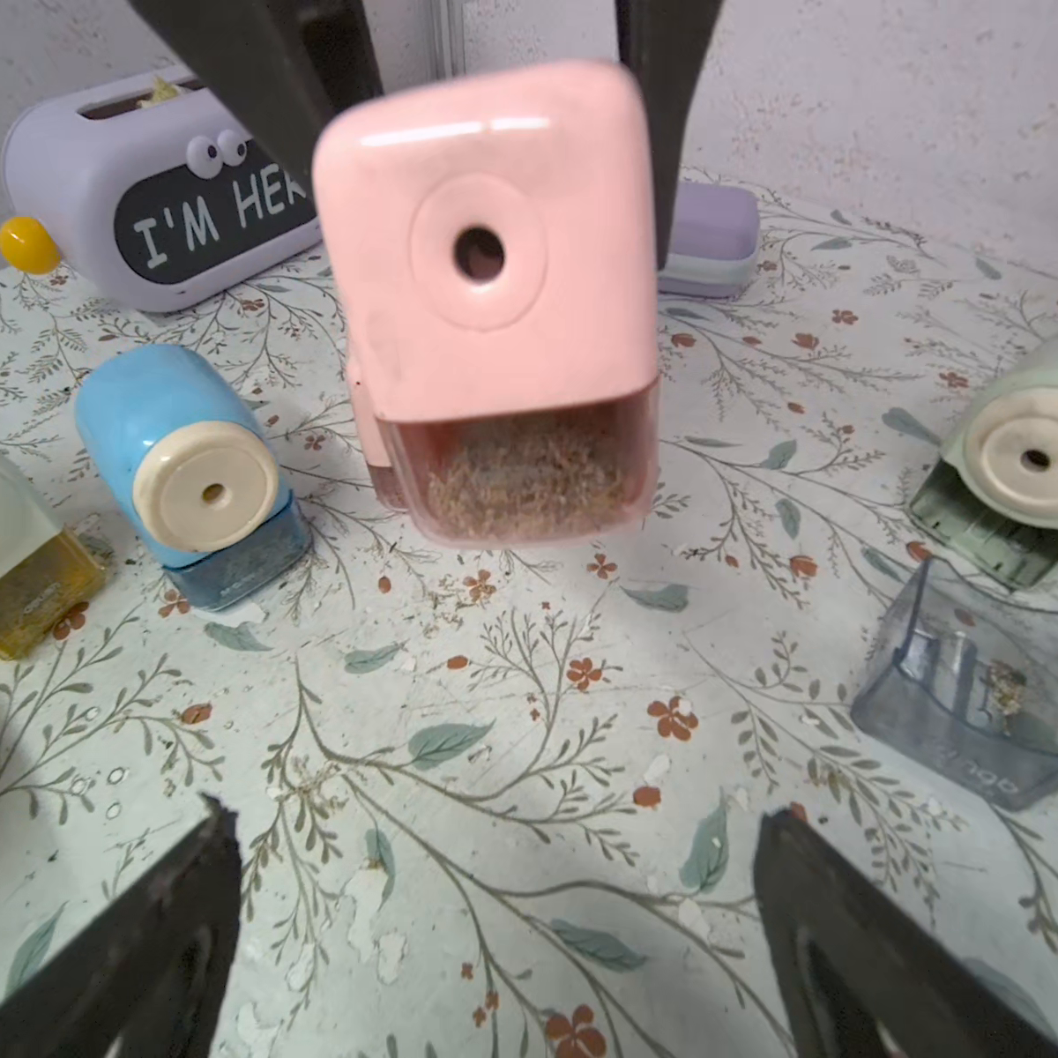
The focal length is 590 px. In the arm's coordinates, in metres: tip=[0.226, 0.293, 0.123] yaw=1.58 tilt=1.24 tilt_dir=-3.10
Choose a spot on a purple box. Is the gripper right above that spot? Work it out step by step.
Purple box: at (175, 210)
Going straight down, the gripper lands at: (531, 983)
Error right in the picture ≈ -0.212 m
Error up in the picture ≈ 0.355 m
Picture right, in the arm's axes = (cos(yaw), sin(yaw)) = (cos(1.58), sin(1.58)) = (-0.009, 1.000)
Picture up, in the arm's axes = (-sin(yaw), cos(yaw)) = (-1.000, -0.009)
Move = error right · picture right + error up · picture up = -0.212 · (-0.009, 1.000) + 0.355 · (-1.000, -0.009) = (-0.353, -0.215) m
New position = tip + move = (0.226, 0.293) + (-0.353, -0.215) = (-0.127, 0.078) m
Length of the move = √((-0.353)² + (-0.215)²) = 0.413 m
Lined up (within 0.02 m)? 0.413 ≥ 0.02, so no
